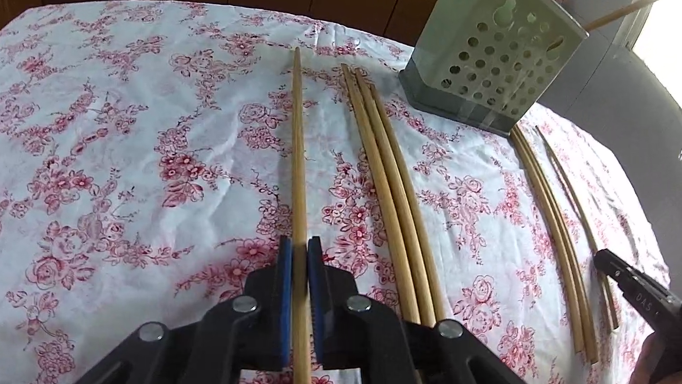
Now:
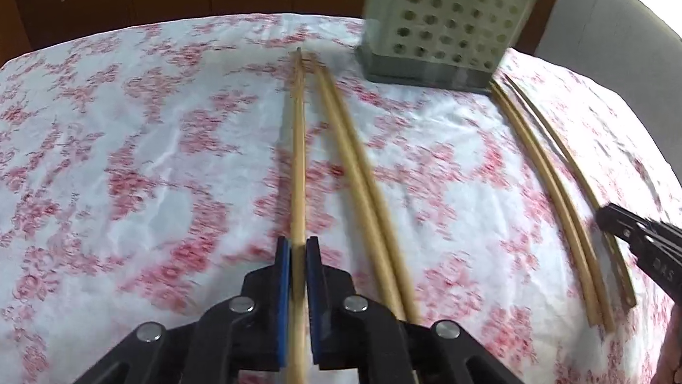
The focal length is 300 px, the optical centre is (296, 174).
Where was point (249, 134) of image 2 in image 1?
[312, 139]
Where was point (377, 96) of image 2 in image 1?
[421, 123]
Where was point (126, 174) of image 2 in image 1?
[181, 158]
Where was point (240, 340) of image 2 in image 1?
on the gripper
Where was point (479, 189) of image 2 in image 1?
[502, 223]
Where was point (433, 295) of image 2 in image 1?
[468, 311]
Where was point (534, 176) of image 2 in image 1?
[541, 218]
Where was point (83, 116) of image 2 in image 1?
[125, 83]
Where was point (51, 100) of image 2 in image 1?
[82, 60]
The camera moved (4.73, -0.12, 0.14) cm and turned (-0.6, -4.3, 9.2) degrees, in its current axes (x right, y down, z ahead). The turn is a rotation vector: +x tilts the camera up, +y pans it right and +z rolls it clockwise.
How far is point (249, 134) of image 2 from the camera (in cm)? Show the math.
Match in image 1: (312, 139)
Lens distortion: small
With the camera's turn undone = (312, 139) rotated by (0.6, 4.3, -9.2) degrees = (329, 132)
Shift in x = 329 - 249 = 80 px
Pixels from centre = 329 - 296 = 33 px
Depth = (focal length * move right - pixels from centre * move ahead) / shift = (300 * 4.73 - 33 * 0.14) / 80 = (1419 - 4.62) / 80 = 1414.38 / 80 = 17.7 cm
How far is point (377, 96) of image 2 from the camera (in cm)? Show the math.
Match in image 1: (421, 123)
Lens distortion: too large to triangulate
Depth: about 21.2 cm
